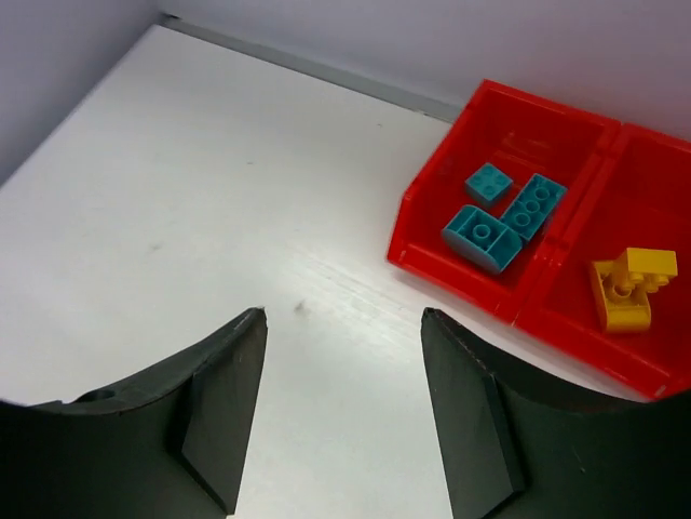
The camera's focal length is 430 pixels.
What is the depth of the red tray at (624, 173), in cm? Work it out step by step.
True size ≈ 18.0 cm
Edge pixels: (526, 330), (632, 125)
Size in the image = √((632 − 526)² + (330 − 125)²) = 231 px
Distance from the camera = focal length × true size / size in the image = 430 × 18.0 / 231 = 33.5 cm
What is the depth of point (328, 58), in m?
0.543
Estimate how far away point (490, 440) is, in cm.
7.9
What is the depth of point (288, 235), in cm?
44.8
